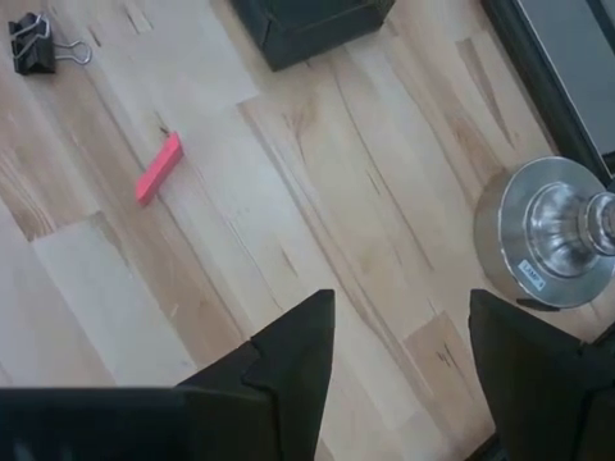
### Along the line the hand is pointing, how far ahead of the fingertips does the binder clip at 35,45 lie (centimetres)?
approximately 18.2 centimetres

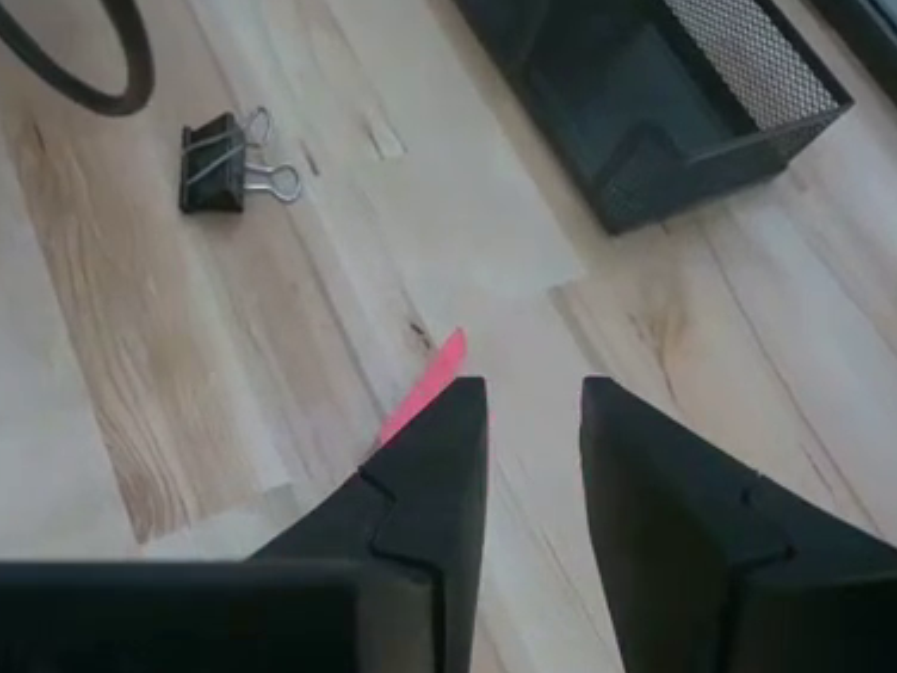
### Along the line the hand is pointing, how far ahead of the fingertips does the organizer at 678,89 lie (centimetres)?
approximately 27.1 centimetres

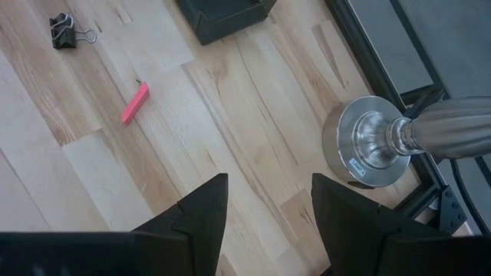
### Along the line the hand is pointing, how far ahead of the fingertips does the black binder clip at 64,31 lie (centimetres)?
approximately 18.8 centimetres

